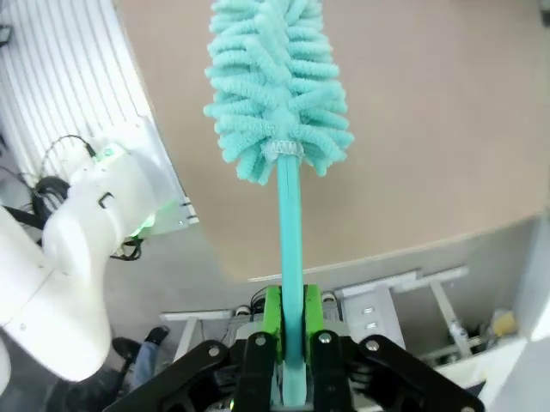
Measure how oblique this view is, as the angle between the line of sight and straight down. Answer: about 28 deg
